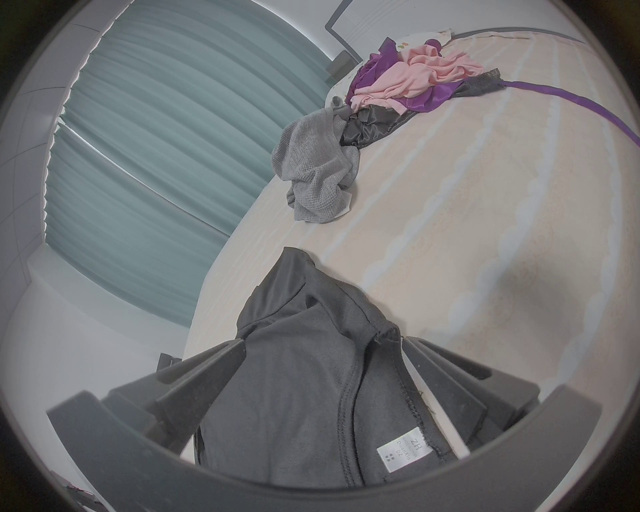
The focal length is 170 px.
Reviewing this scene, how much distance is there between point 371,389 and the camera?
0.102m

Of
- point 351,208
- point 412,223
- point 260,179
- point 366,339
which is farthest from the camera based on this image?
point 260,179

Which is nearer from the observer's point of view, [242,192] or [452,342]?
[452,342]

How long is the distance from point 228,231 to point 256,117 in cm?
98.4

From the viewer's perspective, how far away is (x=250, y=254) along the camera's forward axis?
1.611 feet

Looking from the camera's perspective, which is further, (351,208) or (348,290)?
(351,208)

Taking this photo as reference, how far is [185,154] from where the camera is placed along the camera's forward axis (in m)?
0.993

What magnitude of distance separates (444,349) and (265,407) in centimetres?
19.9

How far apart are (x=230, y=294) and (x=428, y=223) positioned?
1.638 ft

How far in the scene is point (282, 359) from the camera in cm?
17.8

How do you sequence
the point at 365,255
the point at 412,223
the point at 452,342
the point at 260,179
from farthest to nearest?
the point at 260,179, the point at 365,255, the point at 412,223, the point at 452,342

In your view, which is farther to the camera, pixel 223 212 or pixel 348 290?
pixel 223 212

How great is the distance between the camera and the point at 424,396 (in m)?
0.078

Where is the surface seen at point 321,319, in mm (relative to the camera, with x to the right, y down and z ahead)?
(2, 61, 161)

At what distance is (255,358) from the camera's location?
0.213 m

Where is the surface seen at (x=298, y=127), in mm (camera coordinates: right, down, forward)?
(-35, -213, 245)

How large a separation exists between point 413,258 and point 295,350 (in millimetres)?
148

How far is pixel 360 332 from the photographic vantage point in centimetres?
12.1

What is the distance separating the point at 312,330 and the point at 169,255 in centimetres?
190.7

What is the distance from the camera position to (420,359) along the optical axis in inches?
2.76

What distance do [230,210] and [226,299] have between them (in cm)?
113.4

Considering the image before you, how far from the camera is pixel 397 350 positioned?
0.102m

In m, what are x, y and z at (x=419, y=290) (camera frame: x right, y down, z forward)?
(0.075, 0.026, 0.116)
